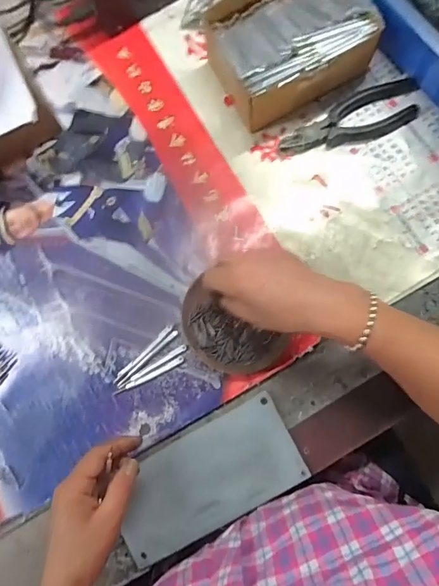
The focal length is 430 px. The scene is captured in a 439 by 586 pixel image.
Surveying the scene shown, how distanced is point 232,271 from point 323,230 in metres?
0.15

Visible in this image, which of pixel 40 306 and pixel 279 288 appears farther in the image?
pixel 40 306

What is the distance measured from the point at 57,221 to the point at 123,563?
1.249 feet

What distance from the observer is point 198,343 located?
45.7 cm

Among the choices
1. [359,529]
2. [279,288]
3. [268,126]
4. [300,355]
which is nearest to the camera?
[359,529]

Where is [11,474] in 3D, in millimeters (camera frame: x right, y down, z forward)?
(-224, 195, 460)

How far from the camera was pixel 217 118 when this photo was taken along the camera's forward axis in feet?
1.69

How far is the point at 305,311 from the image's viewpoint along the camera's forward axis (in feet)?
1.21

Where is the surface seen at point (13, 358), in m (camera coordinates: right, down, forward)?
(-0.232, 0.074, 0.482)

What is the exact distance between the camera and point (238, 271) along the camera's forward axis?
15.08 inches

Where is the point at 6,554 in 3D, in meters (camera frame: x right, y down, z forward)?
(-0.227, 0.279, 0.455)

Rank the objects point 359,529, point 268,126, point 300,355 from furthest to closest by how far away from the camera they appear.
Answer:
1. point 268,126
2. point 300,355
3. point 359,529

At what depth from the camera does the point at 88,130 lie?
522mm

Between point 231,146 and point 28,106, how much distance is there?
0.22 metres

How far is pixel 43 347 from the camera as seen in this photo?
482 millimetres

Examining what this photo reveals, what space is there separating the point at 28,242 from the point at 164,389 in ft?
0.78

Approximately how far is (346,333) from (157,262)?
0.761 ft

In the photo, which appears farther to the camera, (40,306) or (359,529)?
(40,306)

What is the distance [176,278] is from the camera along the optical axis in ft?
1.59

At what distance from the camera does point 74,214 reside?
50.9 centimetres

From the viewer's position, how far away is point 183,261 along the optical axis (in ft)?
1.59

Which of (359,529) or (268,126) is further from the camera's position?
(268,126)

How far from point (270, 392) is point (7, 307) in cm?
31.3
